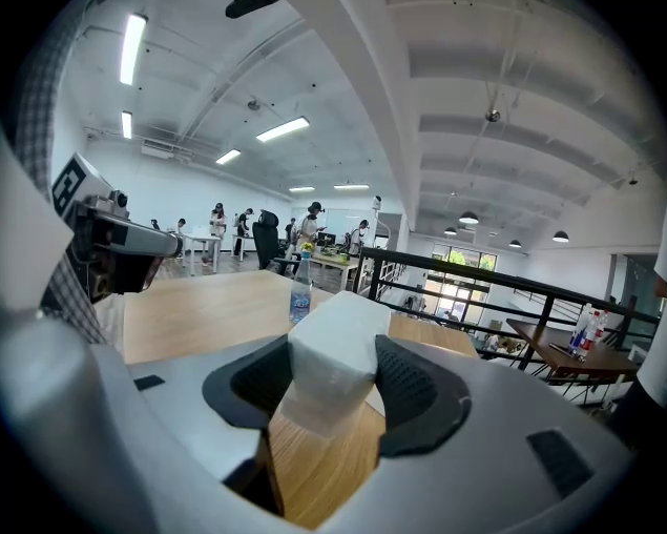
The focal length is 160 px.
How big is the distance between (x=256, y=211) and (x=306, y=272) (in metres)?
6.288

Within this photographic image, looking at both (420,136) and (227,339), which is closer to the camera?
(227,339)

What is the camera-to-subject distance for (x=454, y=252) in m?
5.165

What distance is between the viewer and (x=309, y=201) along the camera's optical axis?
19.810ft

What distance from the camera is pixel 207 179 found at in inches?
154.21

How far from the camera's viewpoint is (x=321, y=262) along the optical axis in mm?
2130

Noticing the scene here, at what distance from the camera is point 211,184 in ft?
13.416

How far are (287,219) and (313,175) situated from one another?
2.080 metres

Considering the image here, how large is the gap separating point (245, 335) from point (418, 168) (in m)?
4.996

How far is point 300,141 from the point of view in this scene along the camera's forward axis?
3604 millimetres

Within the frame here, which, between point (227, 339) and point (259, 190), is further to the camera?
point (259, 190)

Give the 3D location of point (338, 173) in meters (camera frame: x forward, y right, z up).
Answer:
(5.422, 0.196, 3.496)

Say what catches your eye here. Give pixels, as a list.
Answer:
- tissues (331, 349)

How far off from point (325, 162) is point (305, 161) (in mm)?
687

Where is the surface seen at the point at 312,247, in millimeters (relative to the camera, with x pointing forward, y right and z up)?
(2356, -317, 293)

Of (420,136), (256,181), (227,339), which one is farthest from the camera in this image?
(256,181)

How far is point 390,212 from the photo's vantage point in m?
5.519

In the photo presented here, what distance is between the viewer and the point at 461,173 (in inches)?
122.66
